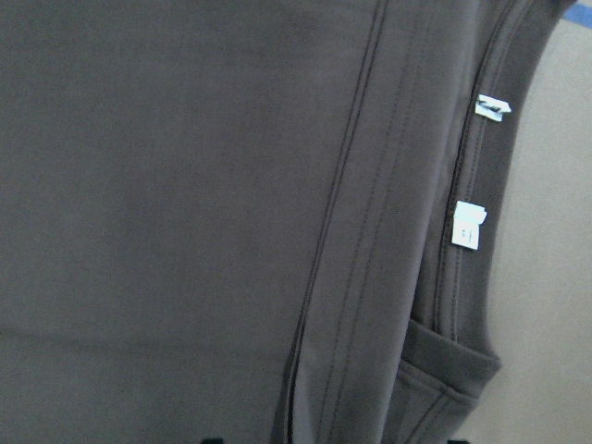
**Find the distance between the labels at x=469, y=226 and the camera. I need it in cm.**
Depth: 18.3 cm.

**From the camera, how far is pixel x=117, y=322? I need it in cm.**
17.7 cm, roughly.

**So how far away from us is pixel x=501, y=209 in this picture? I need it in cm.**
Maybe 18.8 cm.

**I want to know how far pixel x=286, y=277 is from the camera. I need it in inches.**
It's roughly 7.1 in from the lens.

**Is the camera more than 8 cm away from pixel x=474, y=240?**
Yes.

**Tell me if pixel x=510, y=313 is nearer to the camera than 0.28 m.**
Yes.

